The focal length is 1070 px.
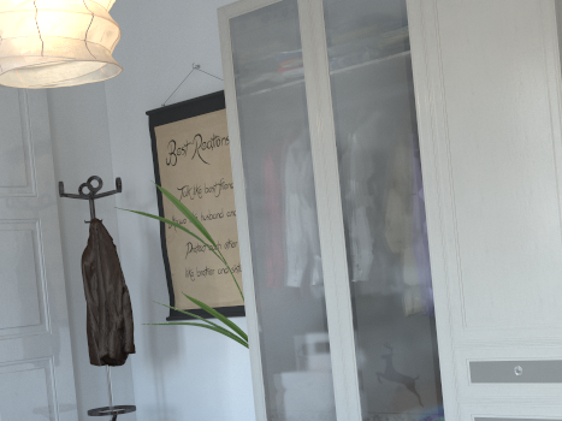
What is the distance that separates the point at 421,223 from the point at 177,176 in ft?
5.49

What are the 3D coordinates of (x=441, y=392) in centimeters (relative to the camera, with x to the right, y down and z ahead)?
(95, 109, 641)

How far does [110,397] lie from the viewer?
538cm

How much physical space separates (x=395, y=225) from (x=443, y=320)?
2.73 metres

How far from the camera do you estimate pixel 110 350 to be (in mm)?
5260

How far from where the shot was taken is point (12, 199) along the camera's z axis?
5.38 metres

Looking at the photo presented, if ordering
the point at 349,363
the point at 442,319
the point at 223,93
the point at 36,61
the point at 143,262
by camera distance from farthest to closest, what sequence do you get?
1. the point at 143,262
2. the point at 223,93
3. the point at 349,363
4. the point at 442,319
5. the point at 36,61

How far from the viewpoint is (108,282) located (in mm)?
5305

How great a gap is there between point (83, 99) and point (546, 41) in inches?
122

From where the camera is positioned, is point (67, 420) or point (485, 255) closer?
point (485, 255)

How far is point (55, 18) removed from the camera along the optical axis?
2398 millimetres

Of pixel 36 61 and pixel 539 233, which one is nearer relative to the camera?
pixel 36 61

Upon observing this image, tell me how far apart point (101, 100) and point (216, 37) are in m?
0.91

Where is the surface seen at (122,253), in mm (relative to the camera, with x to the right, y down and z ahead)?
(-896, 239, 5975)

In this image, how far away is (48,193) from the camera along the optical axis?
5.55 m

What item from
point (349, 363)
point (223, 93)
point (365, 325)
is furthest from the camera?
point (365, 325)

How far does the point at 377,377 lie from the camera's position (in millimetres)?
6216

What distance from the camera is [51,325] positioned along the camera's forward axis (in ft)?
17.9

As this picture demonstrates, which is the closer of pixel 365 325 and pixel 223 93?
pixel 223 93

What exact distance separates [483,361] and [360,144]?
3.33 metres

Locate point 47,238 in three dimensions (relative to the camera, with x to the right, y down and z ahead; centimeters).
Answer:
(-122, 15, 551)

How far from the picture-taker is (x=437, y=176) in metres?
3.74

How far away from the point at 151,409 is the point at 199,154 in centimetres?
147
